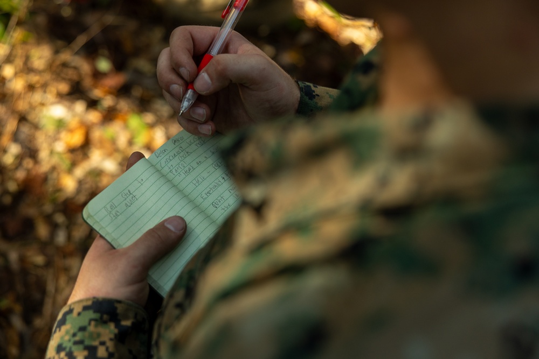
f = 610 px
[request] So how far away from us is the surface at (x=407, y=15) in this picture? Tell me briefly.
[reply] It's about 0.344 m away.
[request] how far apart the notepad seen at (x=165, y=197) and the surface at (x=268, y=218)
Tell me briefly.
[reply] Around 0.212 m.
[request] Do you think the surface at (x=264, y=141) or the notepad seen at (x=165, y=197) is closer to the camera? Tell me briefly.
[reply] The surface at (x=264, y=141), by the look of it.
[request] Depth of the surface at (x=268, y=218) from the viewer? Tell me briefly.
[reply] 0.359 m.
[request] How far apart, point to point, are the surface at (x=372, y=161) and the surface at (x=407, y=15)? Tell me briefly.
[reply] Straight line: 0.084 m.
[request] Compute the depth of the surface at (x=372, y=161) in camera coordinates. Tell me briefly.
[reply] The depth is 0.345 m.
